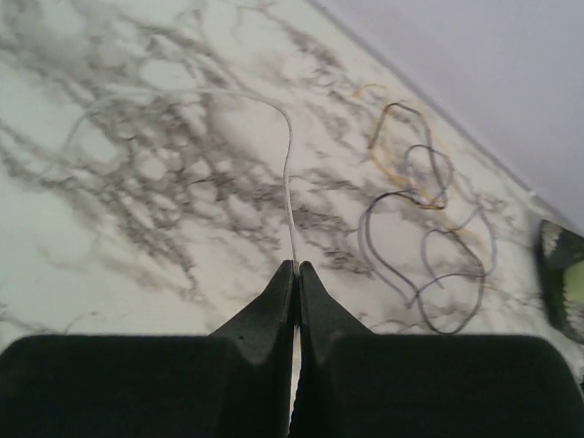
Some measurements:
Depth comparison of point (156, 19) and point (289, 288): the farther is point (156, 19).
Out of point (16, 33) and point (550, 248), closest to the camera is point (16, 33).
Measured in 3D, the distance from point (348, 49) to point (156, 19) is 26.2 cm.
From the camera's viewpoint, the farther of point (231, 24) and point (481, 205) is point (481, 205).
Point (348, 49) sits 55.0 cm from the camera.
